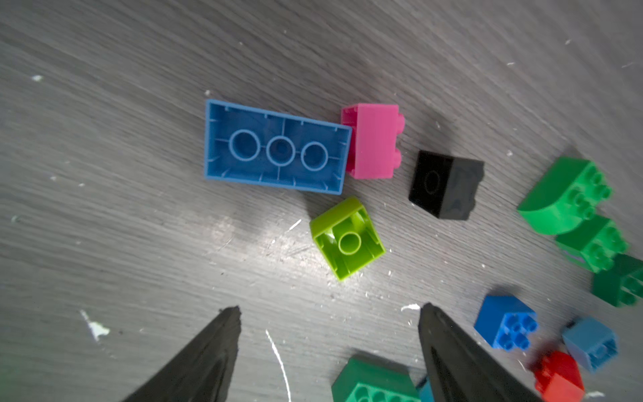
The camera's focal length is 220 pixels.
[request] Which ways, and how much each, should the gripper shift so its fingertips land on the small blue brick located at (505, 323)?
[reply] 5.4 in right, 2.9 in down, 2.0 in forward.
[request] For alignment with the pink brick located at (376, 122), would you move the gripper left or right?
[reply] Right.
[request] For alignment with the green brick located at (345, 235), how should the TCP move across and up or down in its own frame?
[reply] 0.4 in right, 0.5 in up.
[request] Find the depth of the green brick located at (345, 235).
[reply] About 4.8 in.
